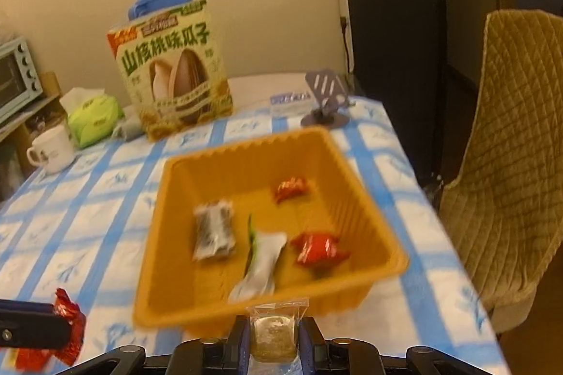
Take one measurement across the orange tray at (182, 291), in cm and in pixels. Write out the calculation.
Physical span ≈ 21.9 cm
Edges: (143, 257), (377, 208)
Span in the image = √((377 - 143)² + (257 - 208)²) = 239 px
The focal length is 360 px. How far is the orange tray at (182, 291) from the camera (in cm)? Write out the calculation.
Depth = focal length · physical span / span in the image = 360 · 21.9 / 239 = 33.0 cm
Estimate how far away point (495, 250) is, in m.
0.754
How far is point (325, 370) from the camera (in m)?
0.093
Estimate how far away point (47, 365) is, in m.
0.313
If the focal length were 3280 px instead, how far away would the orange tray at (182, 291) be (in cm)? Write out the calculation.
Depth = focal length · physical span / span in the image = 3280 · 21.9 / 239 = 300.6 cm
